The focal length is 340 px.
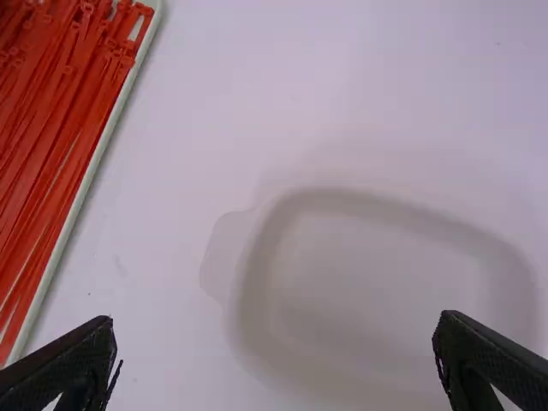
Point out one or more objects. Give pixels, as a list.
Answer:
- clear dish [368,274]

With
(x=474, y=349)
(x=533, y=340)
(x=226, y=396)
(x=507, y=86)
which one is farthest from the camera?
(x=507, y=86)

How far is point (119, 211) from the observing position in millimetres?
278

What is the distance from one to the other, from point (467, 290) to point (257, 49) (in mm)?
260

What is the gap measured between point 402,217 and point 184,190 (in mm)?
174

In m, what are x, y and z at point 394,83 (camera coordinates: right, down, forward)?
(0.099, -0.105, 0.279)

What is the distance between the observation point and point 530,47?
0.900 ft

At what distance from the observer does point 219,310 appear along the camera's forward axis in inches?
10.03

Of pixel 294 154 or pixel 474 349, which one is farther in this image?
pixel 294 154

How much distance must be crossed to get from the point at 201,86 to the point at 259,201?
0.386 feet

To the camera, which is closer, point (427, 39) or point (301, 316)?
point (301, 316)

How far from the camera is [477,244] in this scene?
0.806ft

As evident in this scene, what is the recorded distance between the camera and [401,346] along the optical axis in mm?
237

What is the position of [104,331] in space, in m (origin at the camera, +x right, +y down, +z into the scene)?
(-0.046, 0.033, 0.090)

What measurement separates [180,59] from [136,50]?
1.57 inches

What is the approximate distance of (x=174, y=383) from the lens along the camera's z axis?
0.813ft

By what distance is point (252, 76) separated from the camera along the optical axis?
0.957 feet

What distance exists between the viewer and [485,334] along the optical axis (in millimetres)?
75
